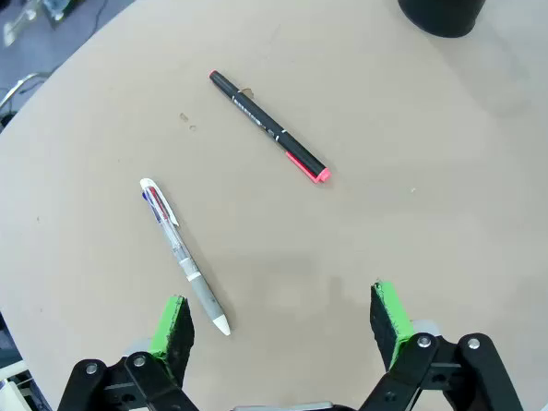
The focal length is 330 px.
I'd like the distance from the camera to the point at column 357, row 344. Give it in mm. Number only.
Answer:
232
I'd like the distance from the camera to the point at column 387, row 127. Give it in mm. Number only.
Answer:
247
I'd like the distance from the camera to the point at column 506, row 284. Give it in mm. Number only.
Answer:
219
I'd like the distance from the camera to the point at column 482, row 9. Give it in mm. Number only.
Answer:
245
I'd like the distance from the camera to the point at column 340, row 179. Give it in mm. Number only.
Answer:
248
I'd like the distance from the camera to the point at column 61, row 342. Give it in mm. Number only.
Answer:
267
